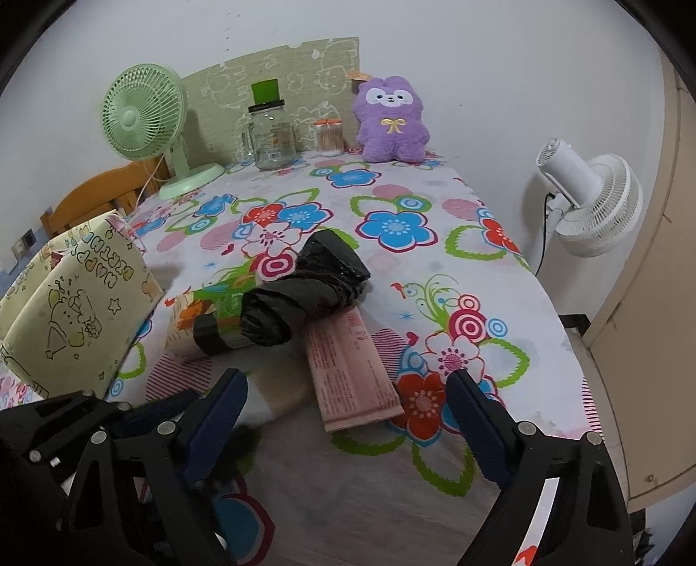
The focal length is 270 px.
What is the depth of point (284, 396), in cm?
14.1
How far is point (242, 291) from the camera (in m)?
0.172
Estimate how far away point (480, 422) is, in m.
0.078
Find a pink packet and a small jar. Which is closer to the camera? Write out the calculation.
Pink packet: pixel (353, 388), depth ≈ 12.9 cm
Small jar: pixel (272, 138), depth ≈ 42.6 cm
Depths: 12.9 < 42.6
Closer to the camera: pink packet
